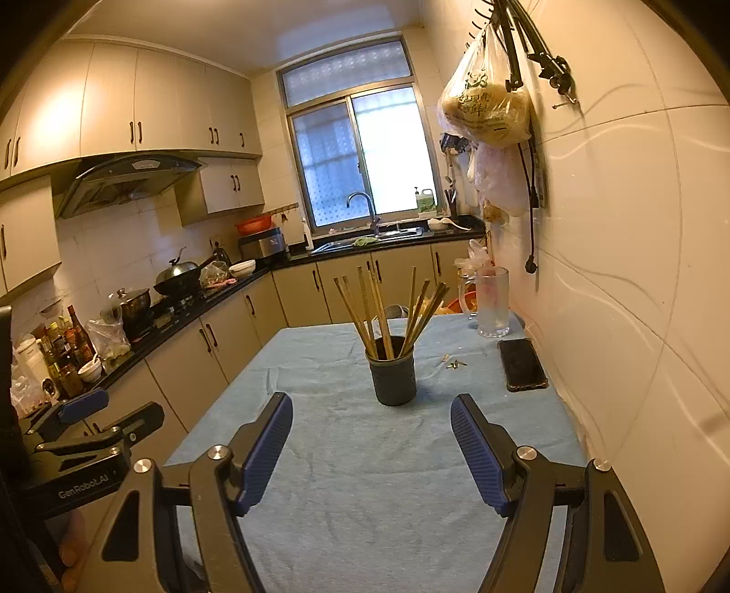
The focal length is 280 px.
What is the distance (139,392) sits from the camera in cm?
80.9

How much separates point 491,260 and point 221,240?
2.014m

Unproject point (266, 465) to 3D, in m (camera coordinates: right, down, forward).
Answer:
(-0.038, 0.052, 0.088)

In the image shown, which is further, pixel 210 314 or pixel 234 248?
pixel 234 248

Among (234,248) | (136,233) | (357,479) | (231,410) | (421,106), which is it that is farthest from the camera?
(234,248)

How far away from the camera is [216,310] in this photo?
4.329 ft

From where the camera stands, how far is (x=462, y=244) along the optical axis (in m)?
1.534

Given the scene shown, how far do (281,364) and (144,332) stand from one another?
902 millimetres

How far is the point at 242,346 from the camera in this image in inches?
59.92

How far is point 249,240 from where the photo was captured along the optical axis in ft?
5.753

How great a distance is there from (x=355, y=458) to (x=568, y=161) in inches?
26.86

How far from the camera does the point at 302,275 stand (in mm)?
1825

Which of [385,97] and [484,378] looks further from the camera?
[385,97]

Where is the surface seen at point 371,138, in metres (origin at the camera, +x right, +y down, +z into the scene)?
(0.012, -1.488, 1.929)

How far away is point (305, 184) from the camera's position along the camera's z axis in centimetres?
220.1

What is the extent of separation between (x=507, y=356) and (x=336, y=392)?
0.351 m

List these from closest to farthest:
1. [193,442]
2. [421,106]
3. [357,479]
[357,479]
[193,442]
[421,106]

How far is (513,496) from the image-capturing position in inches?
2.58

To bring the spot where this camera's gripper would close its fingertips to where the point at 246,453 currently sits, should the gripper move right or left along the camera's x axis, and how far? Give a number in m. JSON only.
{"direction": "left", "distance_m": 0.043}

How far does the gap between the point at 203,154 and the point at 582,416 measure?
227.4 centimetres

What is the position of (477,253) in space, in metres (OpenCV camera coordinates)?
(0.539, -0.344, 1.312)

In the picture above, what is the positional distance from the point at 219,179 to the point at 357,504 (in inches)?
82.30

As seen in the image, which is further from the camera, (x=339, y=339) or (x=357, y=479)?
(x=339, y=339)

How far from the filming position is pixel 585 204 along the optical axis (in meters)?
0.386

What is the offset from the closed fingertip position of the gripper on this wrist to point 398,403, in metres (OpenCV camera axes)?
(0.049, 0.105, 0.345)

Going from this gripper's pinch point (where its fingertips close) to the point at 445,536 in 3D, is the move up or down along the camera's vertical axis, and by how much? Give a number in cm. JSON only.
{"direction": "down", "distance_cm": 20.6}

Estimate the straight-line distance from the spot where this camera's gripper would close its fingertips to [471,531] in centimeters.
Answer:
25.7
